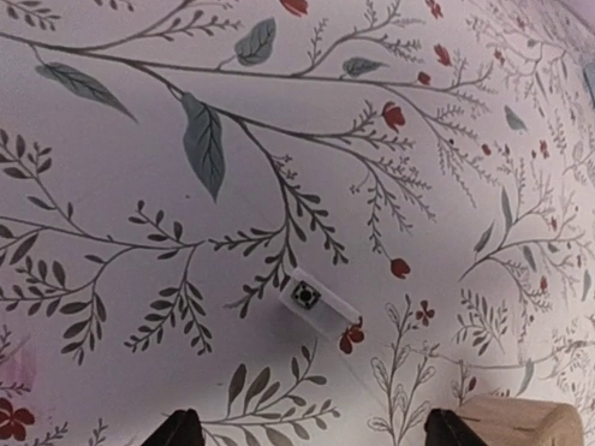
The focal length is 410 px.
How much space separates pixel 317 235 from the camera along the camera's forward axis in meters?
0.16

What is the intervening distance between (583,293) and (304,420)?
27.9 centimetres

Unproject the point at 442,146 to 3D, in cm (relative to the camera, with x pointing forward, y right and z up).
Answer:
(21.1, 7.9, 4.2)

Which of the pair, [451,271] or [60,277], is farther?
[451,271]

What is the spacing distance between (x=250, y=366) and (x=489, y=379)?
146 mm

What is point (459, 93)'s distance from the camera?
0.23 metres

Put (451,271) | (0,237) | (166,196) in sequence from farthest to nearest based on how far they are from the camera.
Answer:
(451,271) → (166,196) → (0,237)

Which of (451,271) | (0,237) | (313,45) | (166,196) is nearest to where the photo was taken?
(0,237)

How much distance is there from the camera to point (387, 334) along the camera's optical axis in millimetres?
170

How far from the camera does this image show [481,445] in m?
0.07

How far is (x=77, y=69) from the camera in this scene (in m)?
0.12

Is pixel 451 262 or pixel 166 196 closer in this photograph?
pixel 166 196

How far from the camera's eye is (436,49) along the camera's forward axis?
226 mm

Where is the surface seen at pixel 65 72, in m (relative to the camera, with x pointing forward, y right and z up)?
(0.120, -0.080, 0.052)

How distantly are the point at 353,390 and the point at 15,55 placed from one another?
0.18m

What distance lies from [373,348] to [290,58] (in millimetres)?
129

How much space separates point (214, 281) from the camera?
0.448ft

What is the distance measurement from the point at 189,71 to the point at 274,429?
0.448 feet

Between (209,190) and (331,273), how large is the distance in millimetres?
57

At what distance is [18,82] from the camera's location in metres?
0.11

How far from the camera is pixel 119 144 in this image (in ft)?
0.42

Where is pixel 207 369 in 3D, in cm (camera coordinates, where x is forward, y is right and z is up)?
(13.0, -3.0, -4.9)

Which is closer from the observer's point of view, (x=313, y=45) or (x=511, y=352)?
(x=313, y=45)
